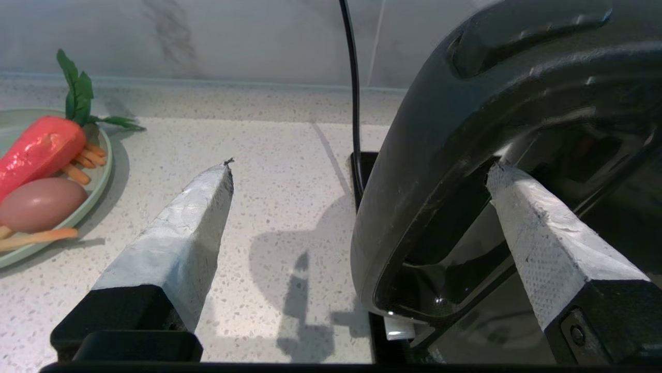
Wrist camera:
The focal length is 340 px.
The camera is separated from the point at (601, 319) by 71 millimetres.
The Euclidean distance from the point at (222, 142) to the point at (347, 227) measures 185 millimetres.
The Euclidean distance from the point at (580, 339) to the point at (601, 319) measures 9 millimetres.
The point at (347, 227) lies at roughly 339 millimetres from the camera.
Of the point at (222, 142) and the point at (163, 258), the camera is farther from the point at (222, 142).
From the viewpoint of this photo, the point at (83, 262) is 284 millimetres away.
